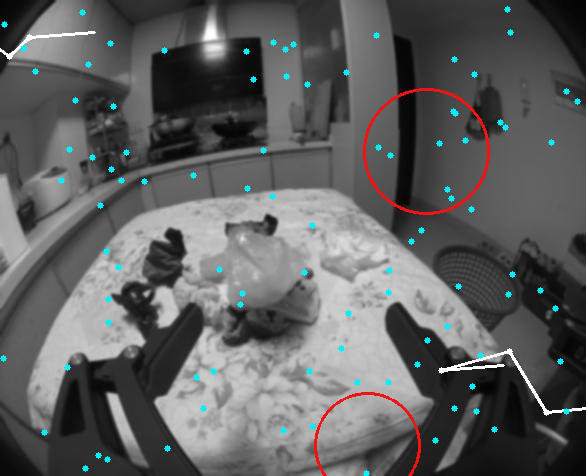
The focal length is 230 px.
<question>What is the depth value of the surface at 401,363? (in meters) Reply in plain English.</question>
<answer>0.182 m, roughly.</answer>
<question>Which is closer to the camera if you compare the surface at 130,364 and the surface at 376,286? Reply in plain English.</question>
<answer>The surface at 130,364 is closest.</answer>
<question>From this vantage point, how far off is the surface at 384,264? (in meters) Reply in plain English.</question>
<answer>That's 0.325 m.</answer>
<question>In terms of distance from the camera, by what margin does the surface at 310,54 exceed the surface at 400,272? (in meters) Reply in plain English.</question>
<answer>The surface at 310,54 sits 0.935 m further back.</answer>
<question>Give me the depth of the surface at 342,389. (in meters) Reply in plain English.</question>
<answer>About 0.170 m.</answer>
